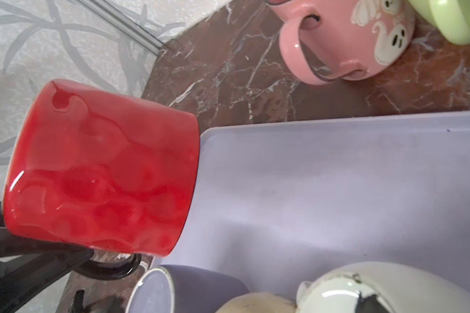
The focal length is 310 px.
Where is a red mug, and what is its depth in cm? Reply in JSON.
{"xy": [103, 163], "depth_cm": 15.2}
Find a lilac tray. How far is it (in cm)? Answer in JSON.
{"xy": [442, 192], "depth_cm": 21.2}
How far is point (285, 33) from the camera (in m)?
0.232
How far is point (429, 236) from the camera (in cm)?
20.8
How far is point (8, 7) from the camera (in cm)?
68.6
